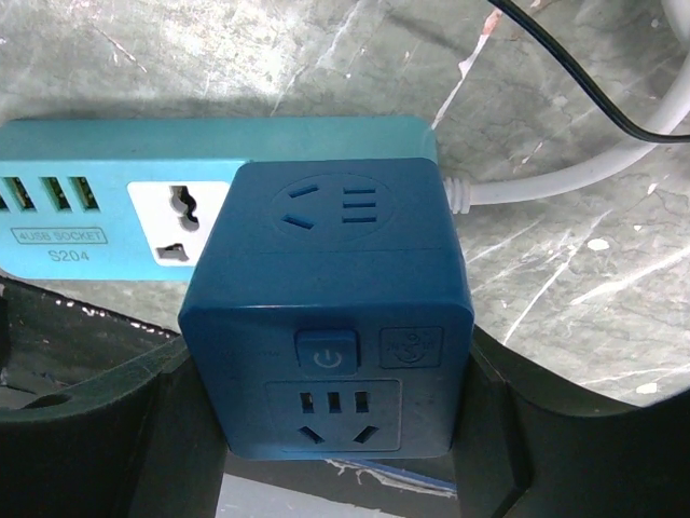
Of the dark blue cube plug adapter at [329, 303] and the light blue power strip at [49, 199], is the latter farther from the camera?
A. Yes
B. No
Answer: A
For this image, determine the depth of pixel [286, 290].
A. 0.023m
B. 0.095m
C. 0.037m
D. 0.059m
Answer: B
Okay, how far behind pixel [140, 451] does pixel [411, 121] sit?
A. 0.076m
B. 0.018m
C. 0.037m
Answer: A
